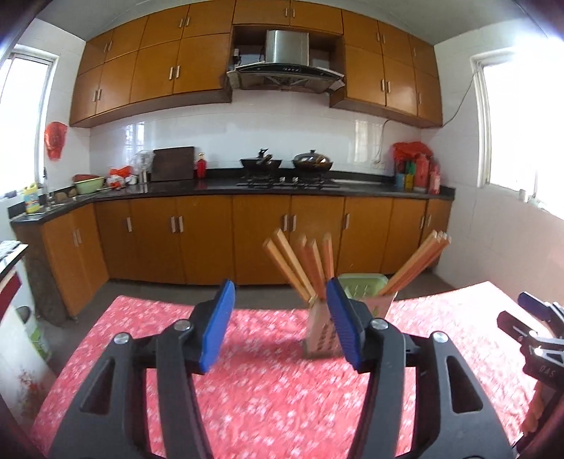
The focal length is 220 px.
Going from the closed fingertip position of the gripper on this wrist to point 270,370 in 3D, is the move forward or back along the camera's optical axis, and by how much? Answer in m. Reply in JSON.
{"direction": "forward", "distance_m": 0.185}

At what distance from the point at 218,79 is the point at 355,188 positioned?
131.7 cm

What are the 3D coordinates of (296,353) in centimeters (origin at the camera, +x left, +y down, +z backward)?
(-2.9, 22.7, -35.6)

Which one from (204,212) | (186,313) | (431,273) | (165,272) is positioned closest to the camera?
(186,313)

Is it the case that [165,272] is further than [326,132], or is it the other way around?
[326,132]

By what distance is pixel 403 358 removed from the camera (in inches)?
2.22

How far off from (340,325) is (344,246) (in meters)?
1.551

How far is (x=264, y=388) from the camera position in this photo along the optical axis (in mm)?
279

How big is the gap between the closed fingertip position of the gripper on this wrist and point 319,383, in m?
0.276

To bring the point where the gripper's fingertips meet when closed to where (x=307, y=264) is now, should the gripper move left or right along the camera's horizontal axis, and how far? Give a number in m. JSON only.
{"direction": "right", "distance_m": 0.029}

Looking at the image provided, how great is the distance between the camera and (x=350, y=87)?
1381 mm

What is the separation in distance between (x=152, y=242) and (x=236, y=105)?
135.1 cm

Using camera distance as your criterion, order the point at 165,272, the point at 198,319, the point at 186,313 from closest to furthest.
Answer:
the point at 198,319 → the point at 186,313 → the point at 165,272

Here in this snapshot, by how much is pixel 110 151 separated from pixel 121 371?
2481 millimetres

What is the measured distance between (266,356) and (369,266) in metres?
1.519

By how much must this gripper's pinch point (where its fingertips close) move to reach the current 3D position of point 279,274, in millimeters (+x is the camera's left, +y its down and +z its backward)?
(13, 294, -1463)

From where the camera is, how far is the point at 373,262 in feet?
5.431

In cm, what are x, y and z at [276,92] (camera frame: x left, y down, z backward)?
(4.2, -124.1, -167.5)

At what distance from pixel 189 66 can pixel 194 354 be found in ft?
6.004

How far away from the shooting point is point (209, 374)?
29.2cm

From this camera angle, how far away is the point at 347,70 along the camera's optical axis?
1.330m

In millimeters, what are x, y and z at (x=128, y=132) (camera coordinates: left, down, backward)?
(1512, -974, -1596)

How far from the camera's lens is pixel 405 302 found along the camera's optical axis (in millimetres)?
493

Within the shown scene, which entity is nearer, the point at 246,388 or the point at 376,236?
the point at 246,388

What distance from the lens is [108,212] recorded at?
4.161ft

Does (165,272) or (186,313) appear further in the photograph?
(165,272)

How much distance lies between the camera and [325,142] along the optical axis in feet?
6.104
